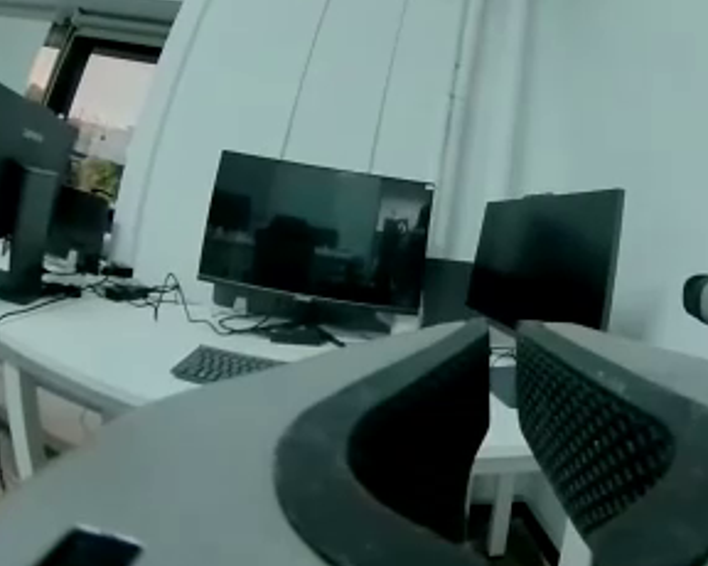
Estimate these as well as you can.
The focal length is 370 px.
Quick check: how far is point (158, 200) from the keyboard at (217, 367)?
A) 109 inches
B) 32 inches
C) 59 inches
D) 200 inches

B)

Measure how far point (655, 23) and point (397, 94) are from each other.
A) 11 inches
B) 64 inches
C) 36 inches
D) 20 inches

C)

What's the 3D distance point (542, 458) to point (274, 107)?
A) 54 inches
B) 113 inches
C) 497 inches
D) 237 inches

A)

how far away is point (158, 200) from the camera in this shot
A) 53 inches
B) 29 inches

A)

